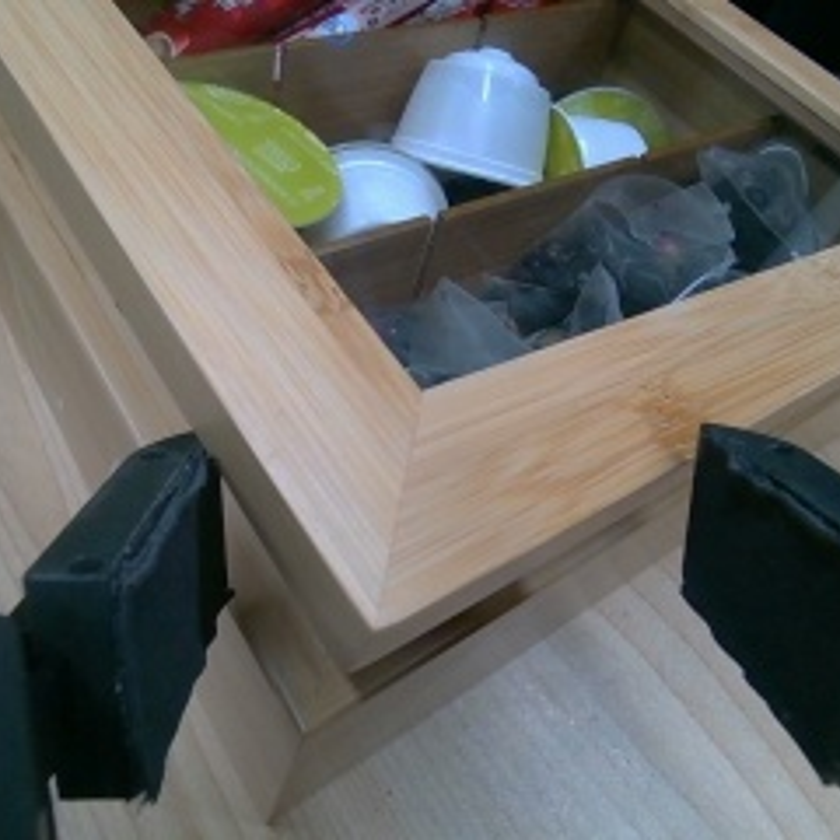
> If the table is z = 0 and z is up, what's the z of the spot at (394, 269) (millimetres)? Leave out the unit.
64
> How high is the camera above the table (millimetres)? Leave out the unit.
179
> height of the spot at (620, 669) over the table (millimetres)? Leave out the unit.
0
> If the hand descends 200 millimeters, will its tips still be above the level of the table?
no
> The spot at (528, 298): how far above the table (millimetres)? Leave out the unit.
54
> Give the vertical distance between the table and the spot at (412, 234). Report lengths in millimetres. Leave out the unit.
71
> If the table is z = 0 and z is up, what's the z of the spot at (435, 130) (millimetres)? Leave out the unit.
60
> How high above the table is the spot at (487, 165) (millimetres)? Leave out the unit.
60
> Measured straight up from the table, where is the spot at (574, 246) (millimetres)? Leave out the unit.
63
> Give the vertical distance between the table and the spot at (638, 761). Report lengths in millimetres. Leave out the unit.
0
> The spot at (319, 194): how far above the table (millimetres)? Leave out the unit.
64
